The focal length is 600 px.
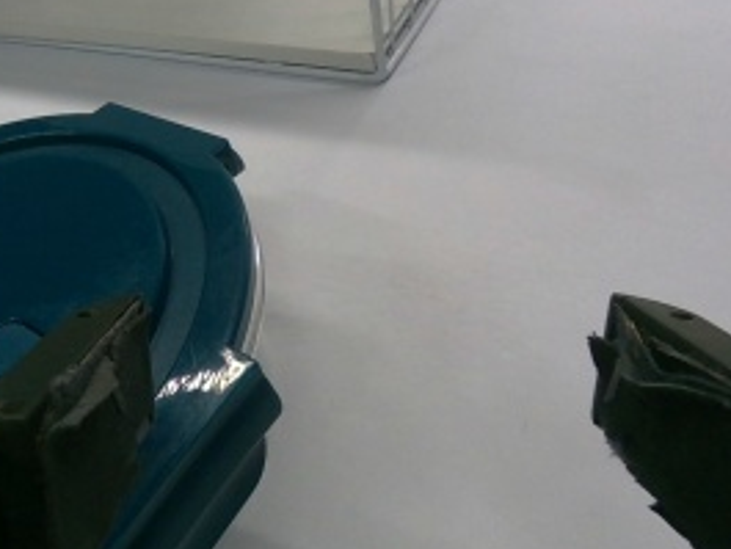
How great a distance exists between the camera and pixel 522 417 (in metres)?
0.176

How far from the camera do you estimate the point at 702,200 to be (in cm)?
22.1

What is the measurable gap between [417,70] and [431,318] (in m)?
0.141

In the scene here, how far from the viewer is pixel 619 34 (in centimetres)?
28.6

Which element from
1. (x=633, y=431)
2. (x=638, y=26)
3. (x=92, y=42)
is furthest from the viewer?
(x=92, y=42)

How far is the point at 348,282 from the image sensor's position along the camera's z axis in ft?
0.703

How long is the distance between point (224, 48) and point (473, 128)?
0.464 feet

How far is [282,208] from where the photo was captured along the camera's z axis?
24.3 cm

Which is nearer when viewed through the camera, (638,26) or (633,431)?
(633,431)

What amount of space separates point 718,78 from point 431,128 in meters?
0.118

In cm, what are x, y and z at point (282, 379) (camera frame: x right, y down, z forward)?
(-2.7, 3.4, 19.3)

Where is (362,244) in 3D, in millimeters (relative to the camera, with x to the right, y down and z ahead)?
(-1, -11, 225)

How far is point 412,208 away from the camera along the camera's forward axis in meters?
0.234

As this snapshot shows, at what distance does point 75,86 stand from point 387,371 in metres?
0.256

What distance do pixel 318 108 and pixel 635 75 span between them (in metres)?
0.138

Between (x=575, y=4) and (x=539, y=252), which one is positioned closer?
(x=539, y=252)

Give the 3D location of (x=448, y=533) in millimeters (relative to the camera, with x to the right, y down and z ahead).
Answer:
(22, 69, 158)

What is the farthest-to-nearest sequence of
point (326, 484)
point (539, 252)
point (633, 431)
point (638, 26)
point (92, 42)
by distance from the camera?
point (92, 42), point (638, 26), point (539, 252), point (326, 484), point (633, 431)

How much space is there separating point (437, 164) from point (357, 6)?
0.131 meters

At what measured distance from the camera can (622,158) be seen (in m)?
0.238

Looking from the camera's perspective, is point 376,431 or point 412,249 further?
point 412,249

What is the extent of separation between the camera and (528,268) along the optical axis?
210 millimetres

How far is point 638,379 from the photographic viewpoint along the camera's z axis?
0.290 ft
